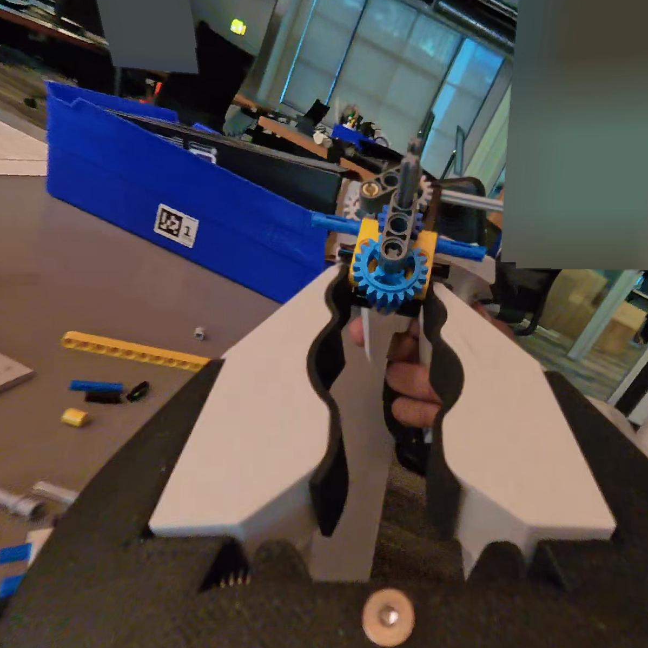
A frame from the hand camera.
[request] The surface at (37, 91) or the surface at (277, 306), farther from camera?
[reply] the surface at (37, 91)
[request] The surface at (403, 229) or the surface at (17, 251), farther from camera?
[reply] the surface at (17, 251)
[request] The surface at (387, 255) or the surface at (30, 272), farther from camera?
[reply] the surface at (30, 272)
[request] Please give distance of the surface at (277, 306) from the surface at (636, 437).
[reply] approximately 331 mm
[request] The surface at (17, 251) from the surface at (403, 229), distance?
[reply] approximately 345 mm
